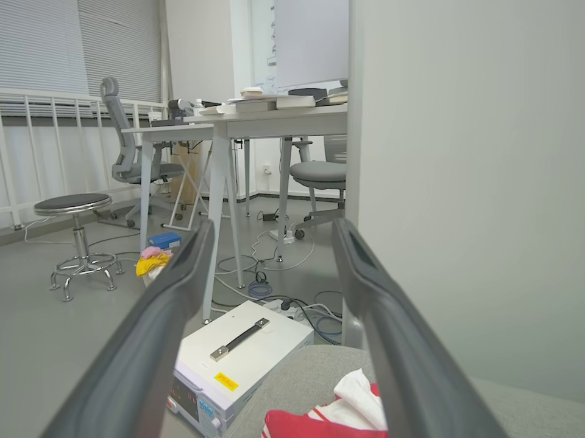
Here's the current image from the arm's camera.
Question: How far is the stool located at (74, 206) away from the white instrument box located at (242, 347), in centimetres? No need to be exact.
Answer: Just about 104 centimetres.

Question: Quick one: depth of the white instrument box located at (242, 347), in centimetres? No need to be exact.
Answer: The camera is 78 centimetres from the white instrument box located at (242, 347).

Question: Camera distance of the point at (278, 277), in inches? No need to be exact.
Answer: Maybe 62 inches.

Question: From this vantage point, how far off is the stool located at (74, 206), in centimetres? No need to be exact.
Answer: The camera is 122 centimetres from the stool located at (74, 206).

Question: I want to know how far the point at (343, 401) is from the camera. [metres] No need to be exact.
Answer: 0.36 metres or so.

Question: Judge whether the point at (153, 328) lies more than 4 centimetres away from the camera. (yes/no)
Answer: Yes.

